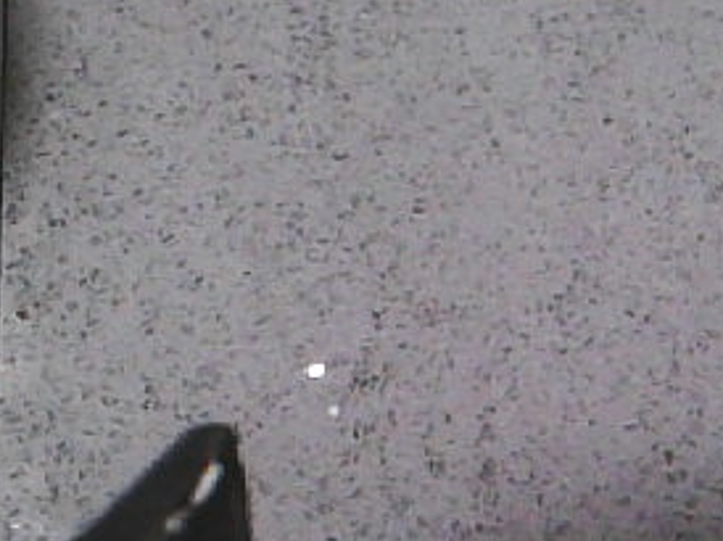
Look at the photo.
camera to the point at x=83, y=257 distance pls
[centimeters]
Around 32.6 centimeters.
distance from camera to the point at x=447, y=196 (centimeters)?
Somewhere near 32.5 centimeters.
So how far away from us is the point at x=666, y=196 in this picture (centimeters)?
Depth: 32.0 centimeters.
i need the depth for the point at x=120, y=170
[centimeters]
The camera is 33.5 centimeters from the point at x=120, y=170.
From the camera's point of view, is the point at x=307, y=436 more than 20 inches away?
No
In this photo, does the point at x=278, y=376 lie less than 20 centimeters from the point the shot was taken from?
No
